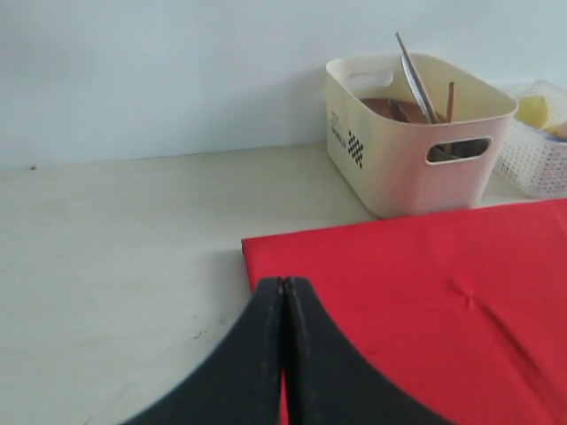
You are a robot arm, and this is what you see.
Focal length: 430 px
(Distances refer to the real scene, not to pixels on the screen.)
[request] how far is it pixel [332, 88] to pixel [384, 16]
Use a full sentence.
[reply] Pixel [384, 16] lies at a distance from pixel [332, 88] of about 5.2 in.
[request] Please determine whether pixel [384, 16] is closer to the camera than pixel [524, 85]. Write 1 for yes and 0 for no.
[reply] 1
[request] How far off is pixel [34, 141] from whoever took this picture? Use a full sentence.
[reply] The depth of pixel [34, 141] is 25.2 in.
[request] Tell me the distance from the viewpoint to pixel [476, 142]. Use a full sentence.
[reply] The estimated depth of pixel [476, 142] from the camera is 19.8 in.
